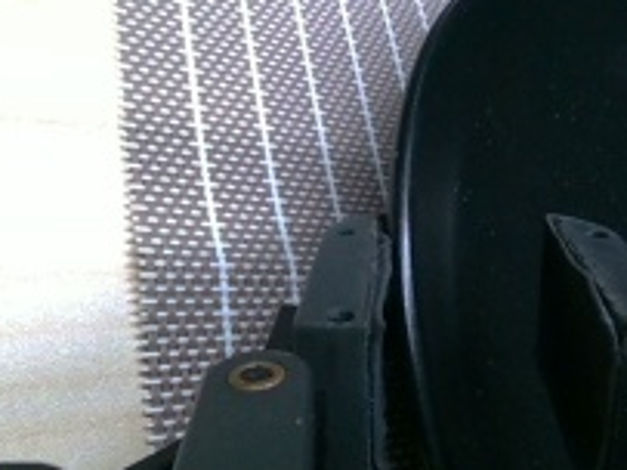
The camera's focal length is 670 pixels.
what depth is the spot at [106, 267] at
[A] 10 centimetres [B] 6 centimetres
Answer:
[A] 10 centimetres
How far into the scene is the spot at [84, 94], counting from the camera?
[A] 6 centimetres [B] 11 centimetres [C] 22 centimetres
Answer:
[B] 11 centimetres
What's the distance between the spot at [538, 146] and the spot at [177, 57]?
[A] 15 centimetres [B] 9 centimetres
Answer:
[B] 9 centimetres
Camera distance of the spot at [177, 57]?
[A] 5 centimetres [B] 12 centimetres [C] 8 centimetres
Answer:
[B] 12 centimetres
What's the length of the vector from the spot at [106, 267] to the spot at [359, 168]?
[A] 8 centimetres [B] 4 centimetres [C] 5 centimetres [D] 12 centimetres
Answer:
[C] 5 centimetres
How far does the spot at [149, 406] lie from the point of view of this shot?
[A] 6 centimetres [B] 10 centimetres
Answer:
[B] 10 centimetres
